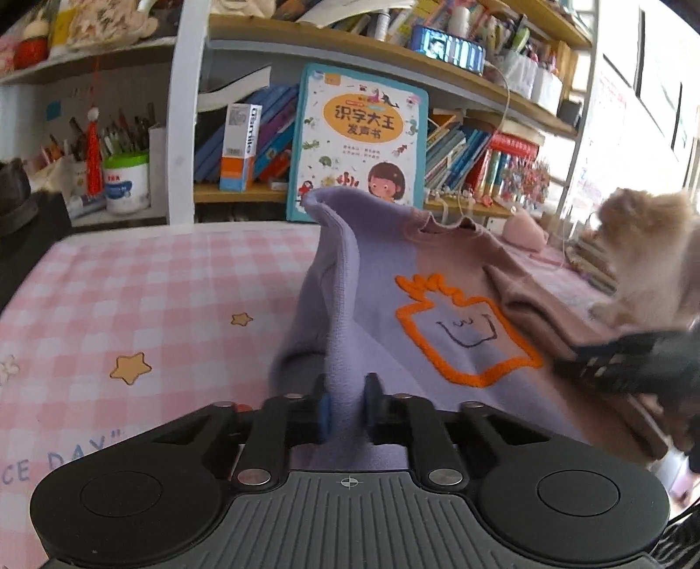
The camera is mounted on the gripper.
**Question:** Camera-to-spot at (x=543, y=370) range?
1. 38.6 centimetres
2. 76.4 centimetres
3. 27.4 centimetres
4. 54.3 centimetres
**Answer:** 3

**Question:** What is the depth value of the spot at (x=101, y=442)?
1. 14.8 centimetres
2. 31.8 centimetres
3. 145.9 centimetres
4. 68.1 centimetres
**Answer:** 1

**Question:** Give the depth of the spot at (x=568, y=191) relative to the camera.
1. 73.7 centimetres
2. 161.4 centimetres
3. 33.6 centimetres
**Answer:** 1

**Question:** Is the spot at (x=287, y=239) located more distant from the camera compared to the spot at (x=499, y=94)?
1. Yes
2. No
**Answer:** 2

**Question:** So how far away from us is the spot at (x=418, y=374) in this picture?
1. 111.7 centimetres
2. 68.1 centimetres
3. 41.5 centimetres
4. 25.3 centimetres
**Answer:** 4

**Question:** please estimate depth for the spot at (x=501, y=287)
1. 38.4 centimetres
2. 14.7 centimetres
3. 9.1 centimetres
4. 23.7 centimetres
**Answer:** 1

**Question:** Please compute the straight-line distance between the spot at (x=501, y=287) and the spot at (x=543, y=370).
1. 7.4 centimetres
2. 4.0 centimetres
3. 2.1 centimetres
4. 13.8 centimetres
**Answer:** 4

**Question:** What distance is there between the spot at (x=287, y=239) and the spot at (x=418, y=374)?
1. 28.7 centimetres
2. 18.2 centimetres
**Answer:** 1

